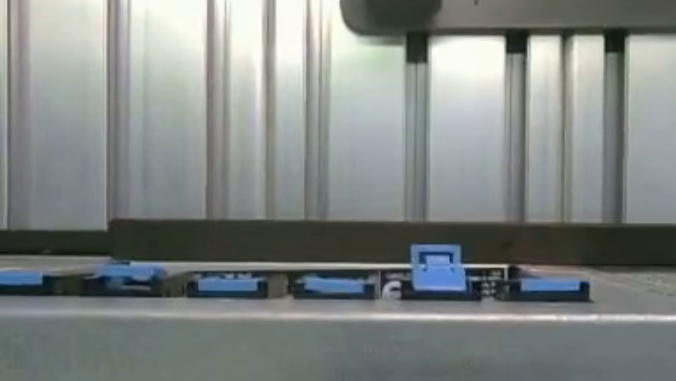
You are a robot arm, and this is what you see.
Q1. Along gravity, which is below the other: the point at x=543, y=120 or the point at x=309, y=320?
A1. point at x=543, y=120

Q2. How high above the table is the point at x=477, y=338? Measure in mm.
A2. 169

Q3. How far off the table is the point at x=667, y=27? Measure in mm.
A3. 0

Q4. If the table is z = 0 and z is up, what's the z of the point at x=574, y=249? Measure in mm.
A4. 16

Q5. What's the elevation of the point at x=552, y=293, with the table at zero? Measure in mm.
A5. 148

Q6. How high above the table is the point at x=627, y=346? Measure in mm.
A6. 169

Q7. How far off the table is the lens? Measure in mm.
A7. 279

